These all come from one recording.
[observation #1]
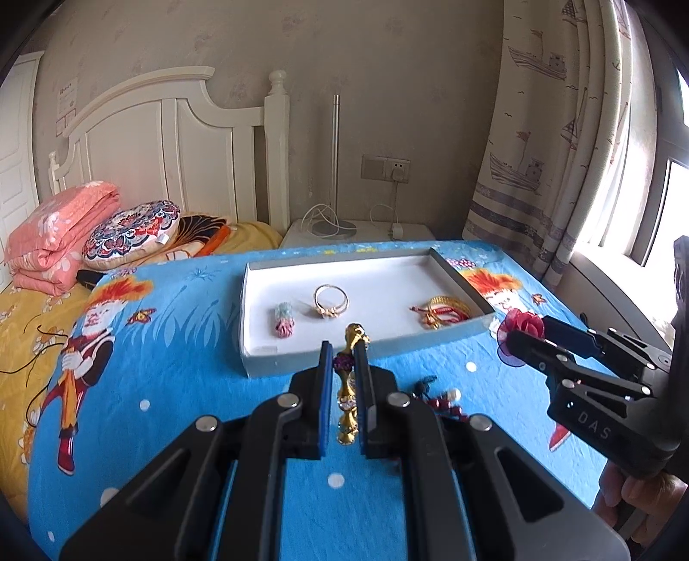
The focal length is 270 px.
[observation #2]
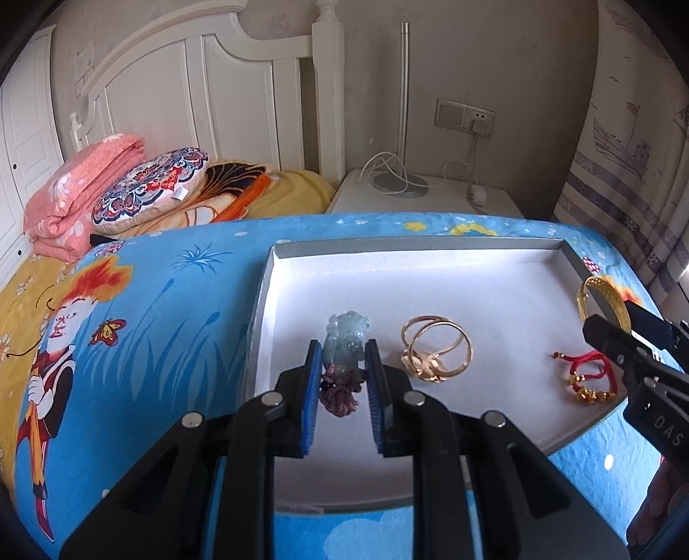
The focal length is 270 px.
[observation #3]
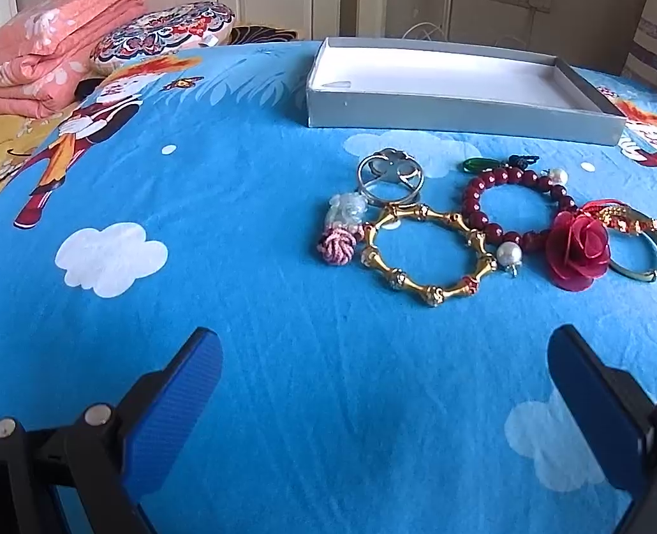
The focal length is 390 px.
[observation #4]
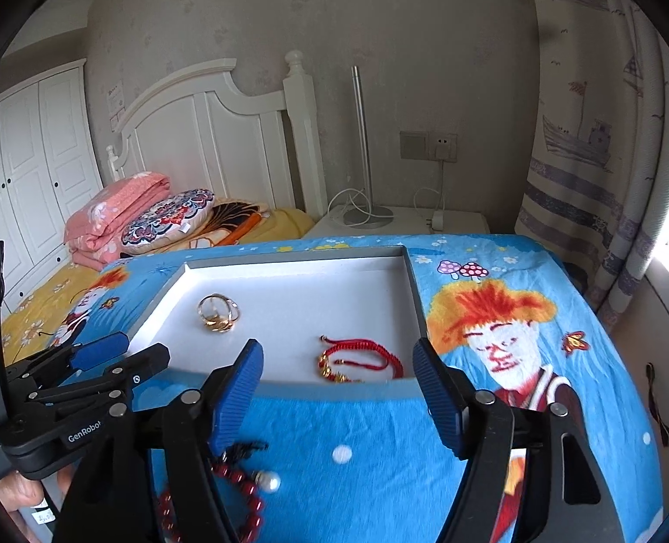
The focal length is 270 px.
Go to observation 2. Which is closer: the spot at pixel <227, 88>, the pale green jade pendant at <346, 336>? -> The pale green jade pendant at <346, 336>
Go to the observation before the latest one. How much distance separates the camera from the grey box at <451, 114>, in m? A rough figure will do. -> Around 0.28 meters
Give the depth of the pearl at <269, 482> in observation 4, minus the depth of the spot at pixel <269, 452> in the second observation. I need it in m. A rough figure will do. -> 0.07 meters
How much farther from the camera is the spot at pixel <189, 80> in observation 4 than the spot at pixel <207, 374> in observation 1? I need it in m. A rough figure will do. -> 0.53 meters
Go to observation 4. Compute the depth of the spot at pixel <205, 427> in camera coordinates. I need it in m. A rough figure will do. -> Around 0.06 meters
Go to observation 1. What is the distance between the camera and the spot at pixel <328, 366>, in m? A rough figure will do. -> Around 0.09 meters
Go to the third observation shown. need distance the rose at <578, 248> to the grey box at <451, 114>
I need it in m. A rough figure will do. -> Around 0.16 meters
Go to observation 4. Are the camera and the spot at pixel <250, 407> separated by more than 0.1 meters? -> Yes
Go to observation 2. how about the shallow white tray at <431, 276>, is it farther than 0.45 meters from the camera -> No
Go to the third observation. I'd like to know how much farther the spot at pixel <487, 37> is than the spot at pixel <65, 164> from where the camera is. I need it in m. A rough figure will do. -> Around 0.54 meters
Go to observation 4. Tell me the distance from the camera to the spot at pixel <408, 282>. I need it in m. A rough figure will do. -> Around 0.27 meters
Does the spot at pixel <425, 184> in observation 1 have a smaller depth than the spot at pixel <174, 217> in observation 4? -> No
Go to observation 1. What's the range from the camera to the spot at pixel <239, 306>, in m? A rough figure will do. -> Around 0.32 meters
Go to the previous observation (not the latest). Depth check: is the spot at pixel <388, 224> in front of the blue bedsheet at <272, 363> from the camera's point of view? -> No
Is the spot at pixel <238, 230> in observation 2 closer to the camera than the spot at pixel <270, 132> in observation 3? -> Yes
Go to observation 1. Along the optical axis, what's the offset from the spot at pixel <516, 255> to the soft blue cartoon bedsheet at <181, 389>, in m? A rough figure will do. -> Around -0.44 meters
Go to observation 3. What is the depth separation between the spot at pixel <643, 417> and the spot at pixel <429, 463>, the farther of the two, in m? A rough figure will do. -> Around 0.08 meters
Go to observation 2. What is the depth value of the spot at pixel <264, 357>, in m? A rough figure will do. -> Around 0.14 meters
